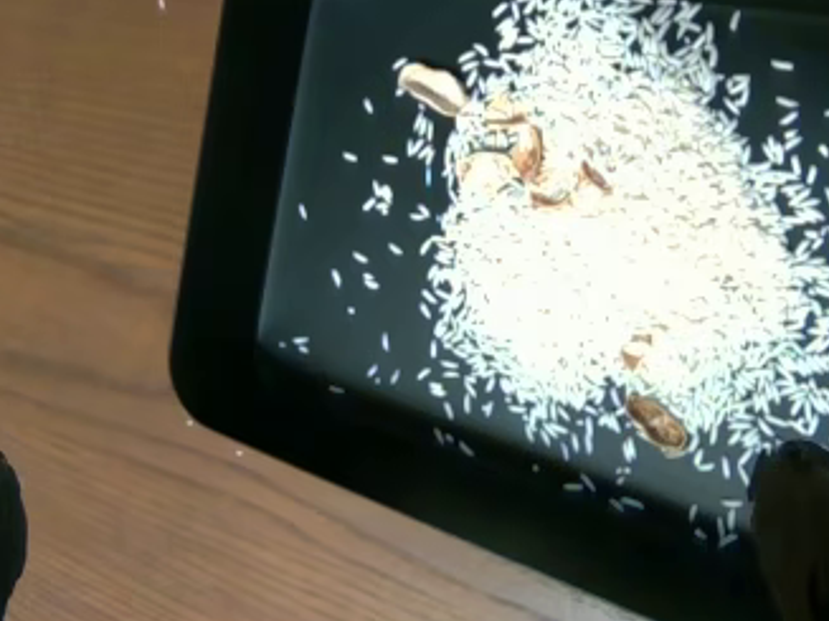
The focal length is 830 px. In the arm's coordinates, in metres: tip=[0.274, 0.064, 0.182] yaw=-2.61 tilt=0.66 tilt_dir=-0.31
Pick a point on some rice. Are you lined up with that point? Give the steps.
Rice: at (602, 249)
Where the gripper would land, going straight down: (645, 316)
Gap right in the picture ≈ -0.014 m
Gap up in the picture ≈ 0.021 m
Picture right, in the arm's axes = (cos(yaw), sin(yaw)) = (cos(-2.61), sin(-2.61)) = (-0.862, -0.507)
Picture up, in the arm's axes = (-sin(yaw), cos(yaw)) = (0.507, -0.862)
Move = gap right × picture right + gap up × picture up = -0.014 × (-0.862, -0.507) + 0.021 × (0.507, -0.862) = (0.023, -0.011) m
Goal = tip + move = (0.274, 0.064) + (0.023, -0.011) = (0.297, 0.053) m
Distance to move = √(0.023² + (-0.011)²) = 0.025 m
Lined up (within 0.02 m)? 0.025 ≥ 0.02, so no
